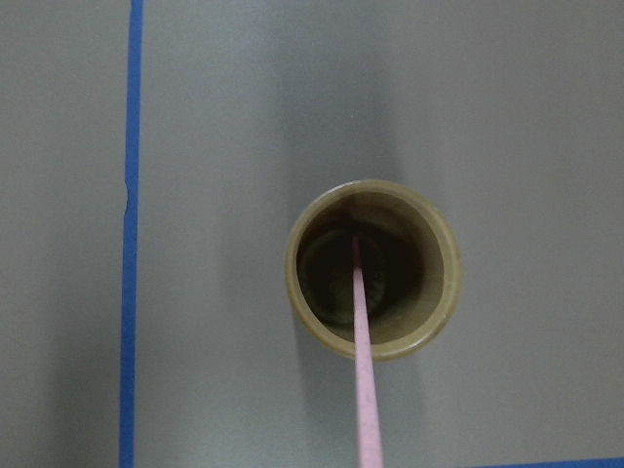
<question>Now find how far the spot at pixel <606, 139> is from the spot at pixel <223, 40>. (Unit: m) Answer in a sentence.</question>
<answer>The Euclidean distance from the spot at pixel <223, 40> to the spot at pixel <606, 139> measures 0.311 m.</answer>
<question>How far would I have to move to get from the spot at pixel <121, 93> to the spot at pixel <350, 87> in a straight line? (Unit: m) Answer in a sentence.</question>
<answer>The actual distance between the spot at pixel <121, 93> and the spot at pixel <350, 87> is close to 0.174 m.</answer>
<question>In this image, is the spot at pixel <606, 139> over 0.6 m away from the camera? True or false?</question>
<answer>false</answer>
